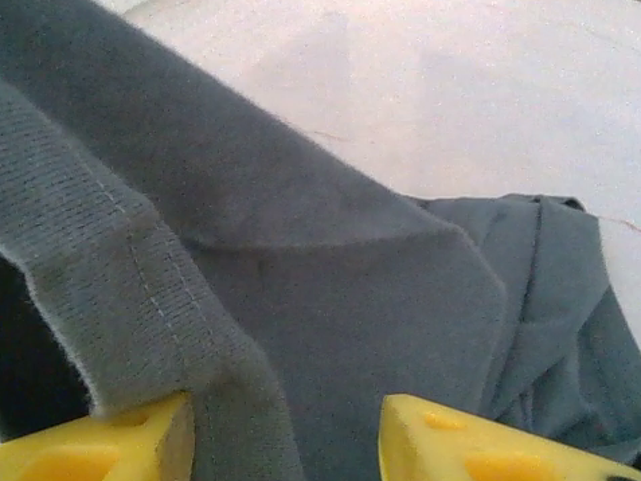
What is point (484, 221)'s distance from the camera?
0.285 metres

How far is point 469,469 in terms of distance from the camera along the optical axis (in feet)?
0.238

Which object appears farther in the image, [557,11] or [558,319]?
[557,11]

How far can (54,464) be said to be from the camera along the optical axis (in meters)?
0.069

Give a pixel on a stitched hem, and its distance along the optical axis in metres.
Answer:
(81, 257), 0.066 metres

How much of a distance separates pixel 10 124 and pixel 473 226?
25.3cm

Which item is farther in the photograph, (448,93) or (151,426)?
(448,93)

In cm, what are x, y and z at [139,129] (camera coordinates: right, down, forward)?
(-3.3, -2.0, 9.3)

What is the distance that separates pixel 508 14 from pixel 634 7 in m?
0.098

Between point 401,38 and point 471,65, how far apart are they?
6.8 cm

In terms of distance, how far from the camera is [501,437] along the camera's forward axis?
7.7cm

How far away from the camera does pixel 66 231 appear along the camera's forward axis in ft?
0.212

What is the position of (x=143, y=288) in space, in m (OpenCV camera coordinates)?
(-0.025, 0.007, 0.073)

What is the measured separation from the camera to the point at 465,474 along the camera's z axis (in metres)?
0.068

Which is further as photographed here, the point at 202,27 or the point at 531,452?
the point at 202,27

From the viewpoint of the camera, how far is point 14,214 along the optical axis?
0.061 metres

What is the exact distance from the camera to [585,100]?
392mm

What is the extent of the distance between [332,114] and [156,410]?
35.0 centimetres
